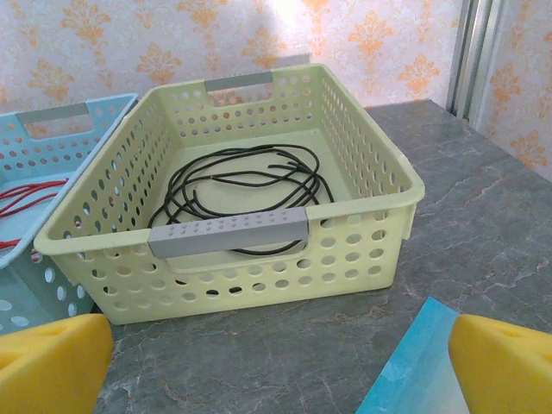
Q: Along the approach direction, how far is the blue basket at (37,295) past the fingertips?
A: ~71 millimetres
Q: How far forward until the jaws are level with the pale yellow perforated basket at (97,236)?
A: ~77 millimetres
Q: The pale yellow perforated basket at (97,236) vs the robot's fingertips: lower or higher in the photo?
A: Higher
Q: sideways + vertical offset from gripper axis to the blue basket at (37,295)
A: 130 millimetres left, then 50 millimetres down
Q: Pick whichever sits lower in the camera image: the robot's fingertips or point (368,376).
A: Point (368,376)
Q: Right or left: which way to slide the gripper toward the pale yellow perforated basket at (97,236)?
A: Left
